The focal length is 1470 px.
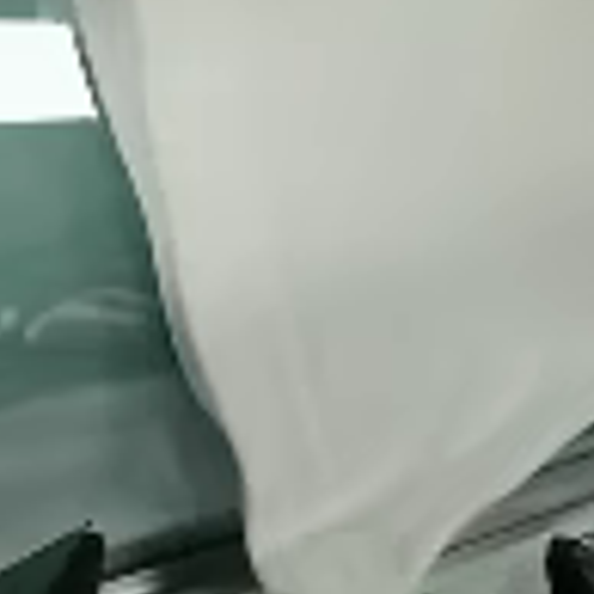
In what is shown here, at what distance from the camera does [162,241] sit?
240 mm

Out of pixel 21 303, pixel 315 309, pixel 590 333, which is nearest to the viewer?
pixel 21 303

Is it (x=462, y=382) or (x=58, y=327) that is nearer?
(x=58, y=327)

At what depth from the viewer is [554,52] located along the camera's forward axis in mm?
272

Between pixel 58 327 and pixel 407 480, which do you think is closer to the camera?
pixel 58 327

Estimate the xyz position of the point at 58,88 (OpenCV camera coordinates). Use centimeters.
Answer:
(-3.3, -2.9, 20.6)

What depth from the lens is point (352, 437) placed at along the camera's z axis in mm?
308

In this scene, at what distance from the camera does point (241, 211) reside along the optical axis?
24.7 cm

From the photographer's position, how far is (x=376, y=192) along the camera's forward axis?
10.49 inches

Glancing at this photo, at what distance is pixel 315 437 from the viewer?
0.30m

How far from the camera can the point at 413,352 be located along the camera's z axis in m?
0.31

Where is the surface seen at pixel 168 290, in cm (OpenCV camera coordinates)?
(-2.2, -0.1, 24.8)

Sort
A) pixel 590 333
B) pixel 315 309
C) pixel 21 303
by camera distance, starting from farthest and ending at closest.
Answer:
pixel 590 333
pixel 315 309
pixel 21 303

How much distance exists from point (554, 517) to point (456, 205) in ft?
0.40

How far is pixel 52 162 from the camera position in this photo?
0.701 ft

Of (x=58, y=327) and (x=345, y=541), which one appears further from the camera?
(x=345, y=541)

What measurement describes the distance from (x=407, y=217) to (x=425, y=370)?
5.1cm

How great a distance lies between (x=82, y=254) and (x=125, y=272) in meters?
0.01

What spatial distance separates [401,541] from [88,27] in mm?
160

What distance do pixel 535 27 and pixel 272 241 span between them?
0.200ft

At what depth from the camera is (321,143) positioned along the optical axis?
0.25 m

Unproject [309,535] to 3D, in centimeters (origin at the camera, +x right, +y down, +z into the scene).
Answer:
(0.3, 4.9, 30.0)
